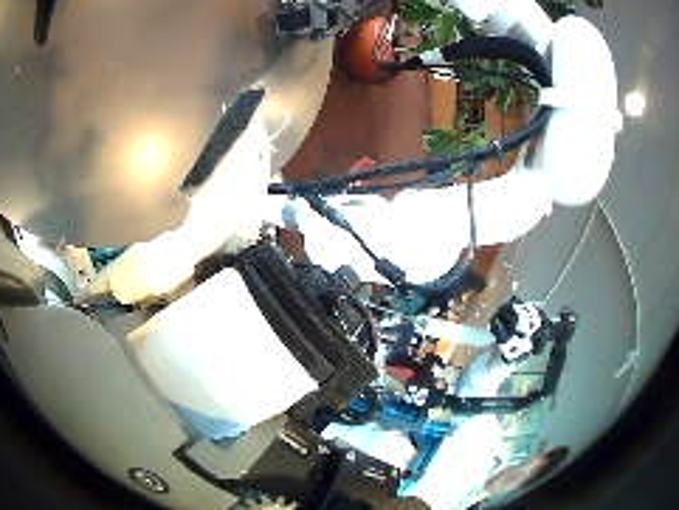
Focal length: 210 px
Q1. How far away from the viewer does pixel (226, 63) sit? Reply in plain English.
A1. That's 21.8 centimetres.

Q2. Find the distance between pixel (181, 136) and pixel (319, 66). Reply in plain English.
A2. Best guess: 38.8 centimetres.

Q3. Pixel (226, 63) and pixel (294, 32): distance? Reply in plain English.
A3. Roughly 13.9 centimetres in a straight line.

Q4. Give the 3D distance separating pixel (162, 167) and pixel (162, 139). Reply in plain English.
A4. Around 4.1 centimetres.

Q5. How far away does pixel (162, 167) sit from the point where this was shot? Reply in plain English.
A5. 22.8 centimetres or so.

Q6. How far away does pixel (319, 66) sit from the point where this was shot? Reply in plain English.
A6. Depth: 38.0 centimetres.

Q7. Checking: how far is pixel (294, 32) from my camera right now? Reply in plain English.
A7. Estimated at 22.3 centimetres.

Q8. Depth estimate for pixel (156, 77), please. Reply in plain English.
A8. About 15.4 centimetres.

